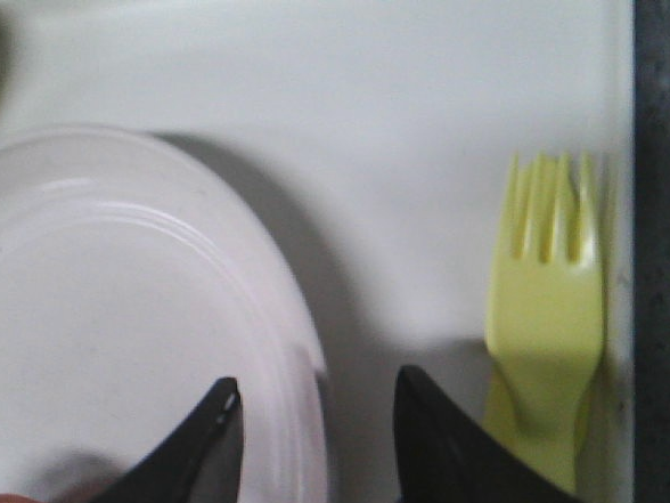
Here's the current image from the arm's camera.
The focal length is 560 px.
[request] Could you work out how far sideways the hand must move to line up with the plate at (x=119, y=282) in millimeters? Count right as positive.
[reply] -66
[request] Find how much the fork is above or below the end effector axis, per the wrist camera. I need it in millimeters. Count up as positive.
[reply] 13
[request] From the wrist camera, does the fork show up left or right of the gripper?
[reply] right
[request] How far forward along the gripper's pointing direction does the fork sit relative to the gripper's fingertips in millimeters?
[reply] 15
